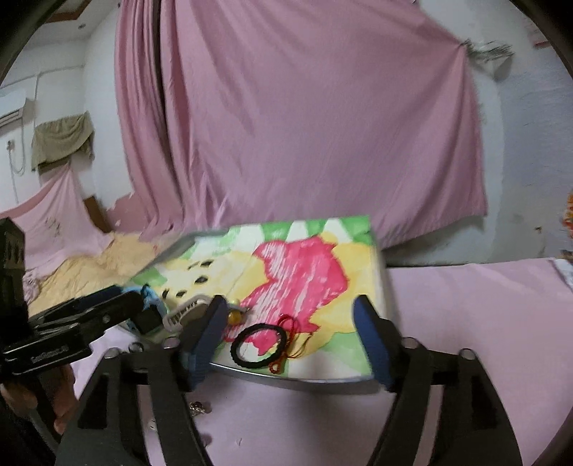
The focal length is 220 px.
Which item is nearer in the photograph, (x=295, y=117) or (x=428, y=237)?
(x=295, y=117)

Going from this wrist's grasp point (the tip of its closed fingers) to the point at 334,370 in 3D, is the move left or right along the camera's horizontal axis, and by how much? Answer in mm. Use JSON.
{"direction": "right", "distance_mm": 36}

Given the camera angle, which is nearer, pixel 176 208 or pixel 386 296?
pixel 386 296

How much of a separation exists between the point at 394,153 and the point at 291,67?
59.7 centimetres

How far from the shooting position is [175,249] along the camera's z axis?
15.13 inches

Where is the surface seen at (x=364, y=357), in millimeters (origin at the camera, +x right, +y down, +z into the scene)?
(62, 94, 153)

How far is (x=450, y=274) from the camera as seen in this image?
8.90 inches

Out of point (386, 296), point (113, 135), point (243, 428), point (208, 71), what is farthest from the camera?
point (113, 135)

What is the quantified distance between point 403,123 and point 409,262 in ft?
2.388

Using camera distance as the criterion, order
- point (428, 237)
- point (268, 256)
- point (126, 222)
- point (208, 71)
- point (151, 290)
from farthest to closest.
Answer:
point (126, 222) > point (428, 237) > point (208, 71) > point (268, 256) > point (151, 290)

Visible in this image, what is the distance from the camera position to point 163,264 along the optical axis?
1.148 ft

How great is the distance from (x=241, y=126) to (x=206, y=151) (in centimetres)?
20.6

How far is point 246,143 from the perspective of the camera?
93.0 cm

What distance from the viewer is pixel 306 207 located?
0.990 m

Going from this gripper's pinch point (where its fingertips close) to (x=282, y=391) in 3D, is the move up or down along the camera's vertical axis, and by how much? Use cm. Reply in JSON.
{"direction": "down", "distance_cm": 8.5}

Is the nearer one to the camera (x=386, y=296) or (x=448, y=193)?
(x=386, y=296)

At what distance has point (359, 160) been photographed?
867 mm

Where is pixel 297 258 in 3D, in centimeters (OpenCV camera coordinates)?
(1.2, 2.5, 31.7)

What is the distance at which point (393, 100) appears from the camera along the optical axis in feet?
2.350

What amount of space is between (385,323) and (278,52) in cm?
111.9

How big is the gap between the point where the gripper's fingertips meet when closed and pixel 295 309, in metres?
0.109

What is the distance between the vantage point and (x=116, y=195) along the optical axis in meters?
1.665

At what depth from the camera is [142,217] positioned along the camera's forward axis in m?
1.659

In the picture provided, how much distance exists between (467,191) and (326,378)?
109.3cm

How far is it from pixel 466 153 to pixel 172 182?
1711 mm

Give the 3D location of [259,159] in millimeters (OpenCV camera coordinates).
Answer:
(-134, -374, 949)

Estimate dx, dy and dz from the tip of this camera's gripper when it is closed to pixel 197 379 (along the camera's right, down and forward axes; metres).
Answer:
(-0.036, 0.017, -0.062)
